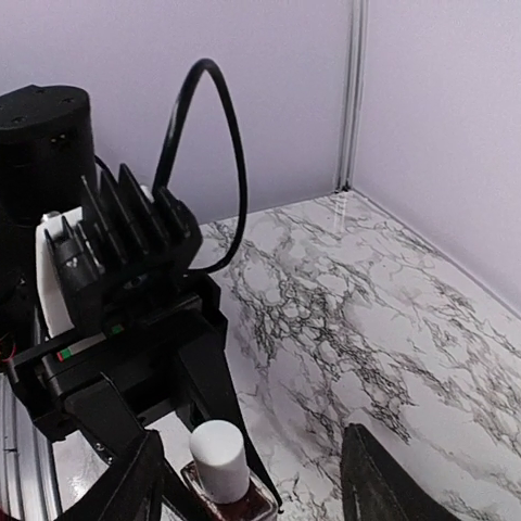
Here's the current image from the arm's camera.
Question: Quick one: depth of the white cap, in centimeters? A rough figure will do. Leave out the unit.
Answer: 9

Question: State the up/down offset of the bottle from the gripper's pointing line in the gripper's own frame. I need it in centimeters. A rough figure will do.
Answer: down by 1

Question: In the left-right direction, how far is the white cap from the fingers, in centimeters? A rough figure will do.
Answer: left by 1

